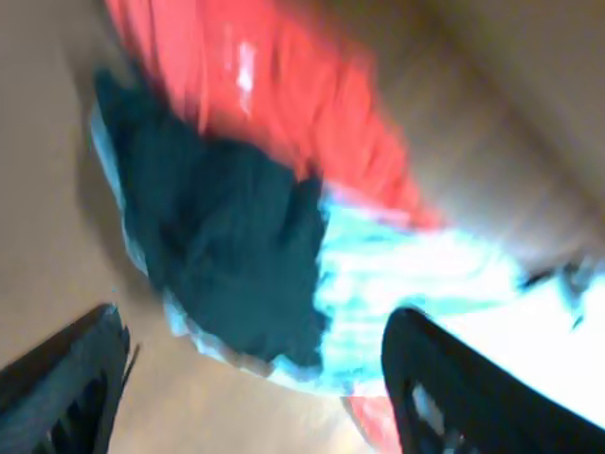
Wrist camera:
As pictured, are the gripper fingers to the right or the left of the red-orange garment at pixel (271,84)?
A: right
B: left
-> B
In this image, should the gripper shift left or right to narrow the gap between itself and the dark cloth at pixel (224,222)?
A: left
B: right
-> A
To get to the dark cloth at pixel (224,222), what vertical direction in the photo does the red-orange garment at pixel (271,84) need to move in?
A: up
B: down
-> B
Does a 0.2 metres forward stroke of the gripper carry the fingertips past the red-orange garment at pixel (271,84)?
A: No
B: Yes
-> A
